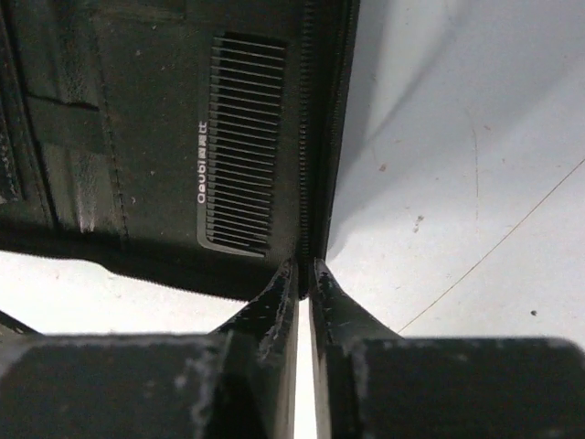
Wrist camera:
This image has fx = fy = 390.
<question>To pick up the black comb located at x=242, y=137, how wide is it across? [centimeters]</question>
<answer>2.6 centimeters.</answer>
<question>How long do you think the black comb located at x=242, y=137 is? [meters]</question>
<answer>0.080 meters.</answer>
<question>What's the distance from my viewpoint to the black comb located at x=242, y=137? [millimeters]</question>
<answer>137 millimeters.</answer>
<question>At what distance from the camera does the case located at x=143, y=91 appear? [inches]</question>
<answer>5.4 inches.</answer>
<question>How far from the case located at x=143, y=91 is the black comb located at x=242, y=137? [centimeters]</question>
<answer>3.8 centimeters.</answer>
